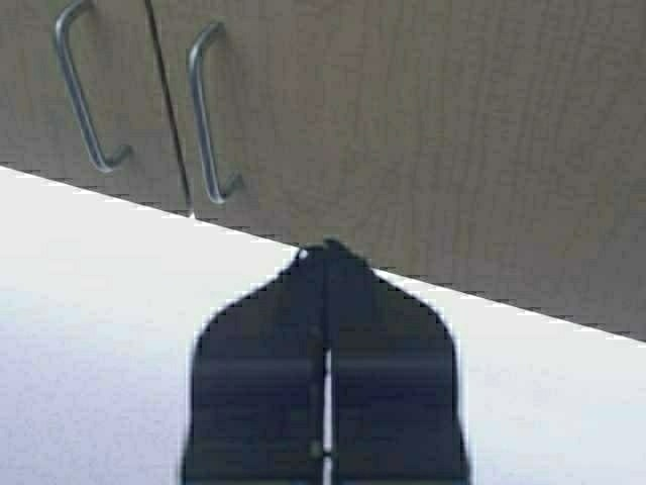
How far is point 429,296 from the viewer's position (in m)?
0.716

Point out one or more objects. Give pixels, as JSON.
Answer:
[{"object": "doors", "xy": [454, 121]}]

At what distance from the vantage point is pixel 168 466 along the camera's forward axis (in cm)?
57.6
